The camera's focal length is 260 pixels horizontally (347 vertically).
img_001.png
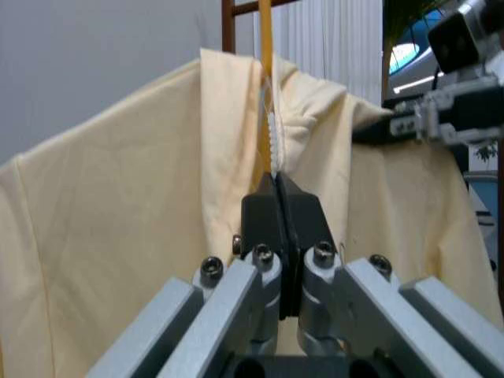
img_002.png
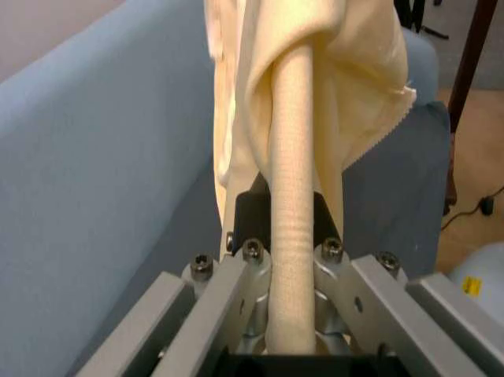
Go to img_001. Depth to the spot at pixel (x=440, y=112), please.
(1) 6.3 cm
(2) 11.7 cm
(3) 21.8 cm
(3) 21.8 cm

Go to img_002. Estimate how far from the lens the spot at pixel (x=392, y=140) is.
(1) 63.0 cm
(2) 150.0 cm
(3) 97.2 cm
(1) 63.0 cm

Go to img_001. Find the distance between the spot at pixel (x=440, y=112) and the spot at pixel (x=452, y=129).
1.4 cm.

